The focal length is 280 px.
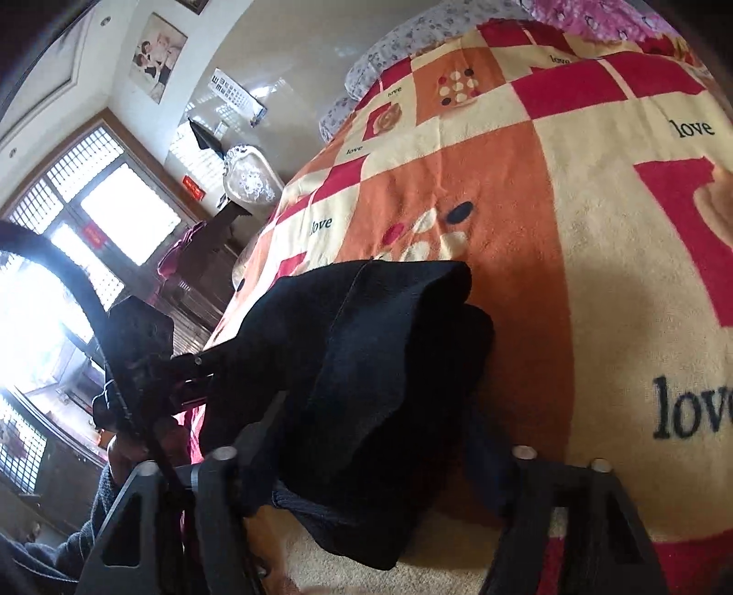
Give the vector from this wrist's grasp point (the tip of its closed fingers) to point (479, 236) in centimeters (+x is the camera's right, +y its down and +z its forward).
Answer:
(8.0, -10.1, 6.0)

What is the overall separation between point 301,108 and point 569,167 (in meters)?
1.605

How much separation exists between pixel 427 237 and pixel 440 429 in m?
0.178

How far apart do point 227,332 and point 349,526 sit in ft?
1.483

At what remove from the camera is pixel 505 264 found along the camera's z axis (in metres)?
0.157

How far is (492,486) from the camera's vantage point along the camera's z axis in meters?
0.066

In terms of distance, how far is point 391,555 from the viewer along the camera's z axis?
84 mm

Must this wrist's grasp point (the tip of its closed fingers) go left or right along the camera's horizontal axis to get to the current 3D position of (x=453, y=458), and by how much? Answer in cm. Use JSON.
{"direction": "right", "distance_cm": 3.5}

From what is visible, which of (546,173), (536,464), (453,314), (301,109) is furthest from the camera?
(301,109)

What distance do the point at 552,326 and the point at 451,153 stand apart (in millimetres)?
249

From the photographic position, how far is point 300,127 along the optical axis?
1.327 metres

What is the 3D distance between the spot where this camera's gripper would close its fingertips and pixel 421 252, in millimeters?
143

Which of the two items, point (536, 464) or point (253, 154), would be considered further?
point (253, 154)

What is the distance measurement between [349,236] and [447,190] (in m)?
0.134

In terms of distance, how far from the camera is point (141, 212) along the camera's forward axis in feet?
6.093

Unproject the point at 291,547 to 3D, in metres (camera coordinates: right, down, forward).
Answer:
(-0.045, 0.130, 0.123)

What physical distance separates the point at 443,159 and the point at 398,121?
1.626 feet

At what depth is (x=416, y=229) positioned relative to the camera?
255mm

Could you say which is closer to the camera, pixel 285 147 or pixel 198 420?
pixel 198 420

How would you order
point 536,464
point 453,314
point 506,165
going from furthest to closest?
point 506,165, point 453,314, point 536,464

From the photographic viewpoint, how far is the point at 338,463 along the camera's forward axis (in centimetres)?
9.0

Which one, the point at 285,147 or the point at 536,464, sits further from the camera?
the point at 285,147

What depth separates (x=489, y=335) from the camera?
12.9 centimetres

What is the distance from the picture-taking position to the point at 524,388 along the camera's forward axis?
0.353 feet

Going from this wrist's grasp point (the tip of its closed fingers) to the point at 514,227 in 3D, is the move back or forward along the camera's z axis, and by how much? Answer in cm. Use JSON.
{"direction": "forward", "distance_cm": 4.2}

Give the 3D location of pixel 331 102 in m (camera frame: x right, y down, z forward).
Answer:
(-0.196, -1.180, 1.146)

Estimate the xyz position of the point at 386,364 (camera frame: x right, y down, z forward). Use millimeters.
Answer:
(6, 15, 103)
